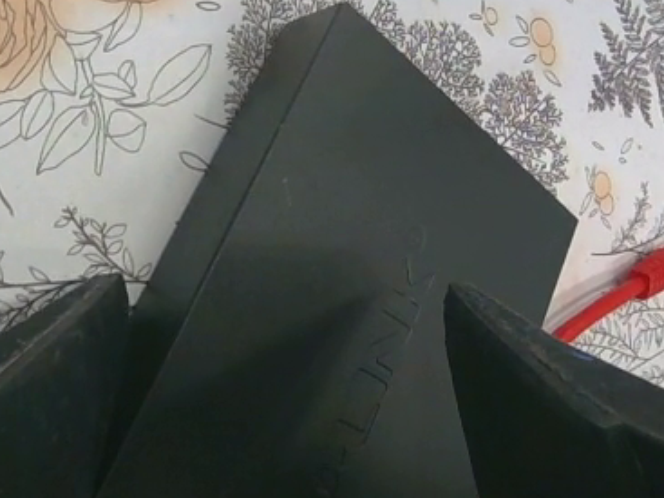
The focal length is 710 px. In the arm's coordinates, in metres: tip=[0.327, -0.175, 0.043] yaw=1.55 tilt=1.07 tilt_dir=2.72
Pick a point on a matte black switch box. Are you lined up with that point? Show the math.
Matte black switch box: at (288, 495)
Where the gripper would land if lowered straight down: (285, 297)
Gap right in the picture: about 0.002 m
Gap up in the picture: about -0.042 m
Picture right, in the arm's axes = (cos(yaw), sin(yaw)) = (cos(1.55), sin(1.55)) = (0.021, 1.000)
Picture up, in the arm's axes = (-sin(yaw), cos(yaw)) = (-1.000, 0.021)
Move = gap right * picture right + gap up * picture up = 0.002 * (0.021, 1.000) + (-0.042) * (-1.000, 0.021) = (0.042, 0.001) m
New position = tip + move = (0.327, -0.175) + (0.042, 0.001) = (0.369, -0.174) m
Distance to move = sqrt(0.042^2 + 0.001^2) = 0.042 m
Lined up (within 0.02 m)? 0.042 >= 0.02, so no
